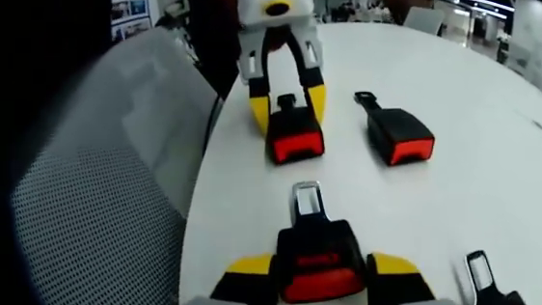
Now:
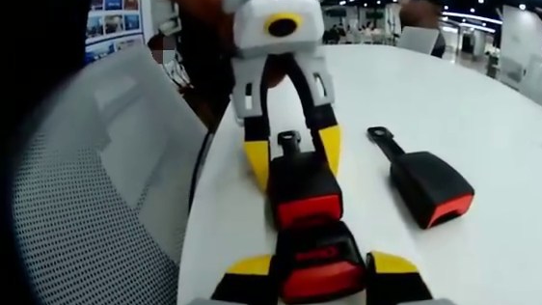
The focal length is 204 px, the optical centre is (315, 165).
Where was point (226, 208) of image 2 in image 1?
[232, 151]
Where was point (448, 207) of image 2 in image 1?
[409, 146]
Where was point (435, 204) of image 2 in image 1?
[396, 141]
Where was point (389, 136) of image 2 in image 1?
[372, 98]
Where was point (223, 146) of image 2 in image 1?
[232, 108]
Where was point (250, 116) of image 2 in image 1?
[253, 77]
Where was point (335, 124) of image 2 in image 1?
[321, 83]
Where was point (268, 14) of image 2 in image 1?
[266, 2]
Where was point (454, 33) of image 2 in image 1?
[466, 16]
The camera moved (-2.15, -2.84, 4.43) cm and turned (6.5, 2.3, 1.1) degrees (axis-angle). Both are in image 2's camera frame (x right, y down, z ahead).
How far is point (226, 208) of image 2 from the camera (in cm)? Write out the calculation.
In image 1: (232, 151)
Lens distortion: too large to triangulate
Depth ≈ 16.9 cm
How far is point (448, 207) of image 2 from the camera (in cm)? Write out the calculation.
In image 1: (409, 146)
Lens distortion: too large to triangulate
Depth ≈ 12.2 cm
